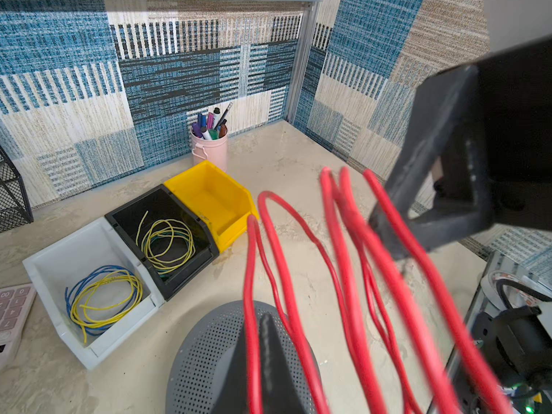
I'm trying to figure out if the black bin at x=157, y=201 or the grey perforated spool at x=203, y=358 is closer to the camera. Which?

The grey perforated spool

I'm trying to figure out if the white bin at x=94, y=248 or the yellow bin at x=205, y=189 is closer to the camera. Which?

The white bin

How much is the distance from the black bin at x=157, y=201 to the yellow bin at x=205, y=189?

13.4 centimetres

